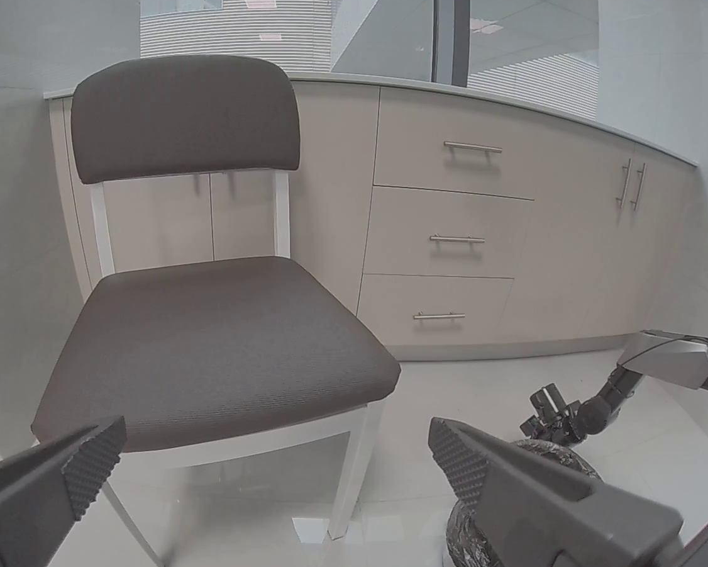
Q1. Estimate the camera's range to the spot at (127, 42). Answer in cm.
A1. 77

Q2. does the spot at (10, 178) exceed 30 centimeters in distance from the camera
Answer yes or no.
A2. Yes

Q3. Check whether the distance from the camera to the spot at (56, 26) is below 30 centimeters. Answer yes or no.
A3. No

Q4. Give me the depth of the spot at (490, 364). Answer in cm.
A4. 111

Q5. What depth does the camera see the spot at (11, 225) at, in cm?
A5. 42

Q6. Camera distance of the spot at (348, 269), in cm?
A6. 83

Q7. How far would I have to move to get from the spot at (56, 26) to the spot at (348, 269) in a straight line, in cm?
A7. 98

